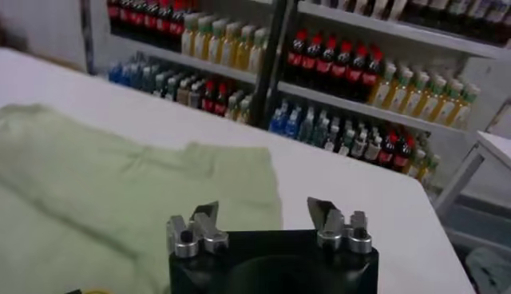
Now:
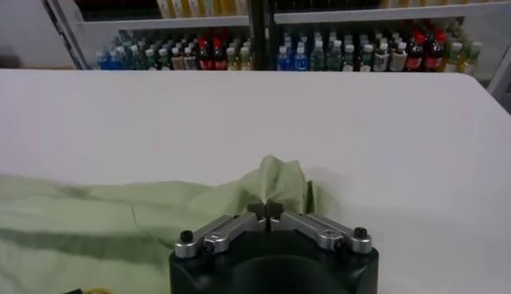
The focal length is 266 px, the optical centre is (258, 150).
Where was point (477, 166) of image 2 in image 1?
[405, 255]
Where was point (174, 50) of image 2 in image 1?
[182, 83]
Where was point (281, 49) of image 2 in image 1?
[277, 111]
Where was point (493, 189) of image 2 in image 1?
[411, 276]
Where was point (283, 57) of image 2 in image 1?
[277, 118]
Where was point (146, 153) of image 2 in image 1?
[141, 170]
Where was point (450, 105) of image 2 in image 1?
[398, 201]
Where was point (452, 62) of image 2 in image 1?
[415, 165]
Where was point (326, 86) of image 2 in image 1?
[306, 158]
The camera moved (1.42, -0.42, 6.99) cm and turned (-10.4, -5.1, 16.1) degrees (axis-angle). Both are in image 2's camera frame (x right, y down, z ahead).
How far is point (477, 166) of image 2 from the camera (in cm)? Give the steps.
Same point in image 1: (405, 255)
Lens distortion: small
Without the rotation = (405, 255) rotated by (10.4, 5.1, -16.1) degrees = (448, 159)
Shift in x = 448 - 477 = -29 px
Pixels from centre = 448 - 258 = 190 px
Depth = (focal length * move right - pixels from centre * move ahead) / shift = (266 * 1.42 - 190 * 6.99) / (-29) = (377.72 - 1328.1) / (-29) = -950.38 / (-29) = 32.8 cm
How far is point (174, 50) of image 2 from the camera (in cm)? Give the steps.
Same point in image 1: (182, 83)
Lens distortion: small
Without the rotation = (182, 83) rotated by (10.4, 5.1, -16.1) degrees = (180, 54)
Shift in x = 180 - 174 = 6 px, too small to triangulate
Depth ≈ 131.9 cm
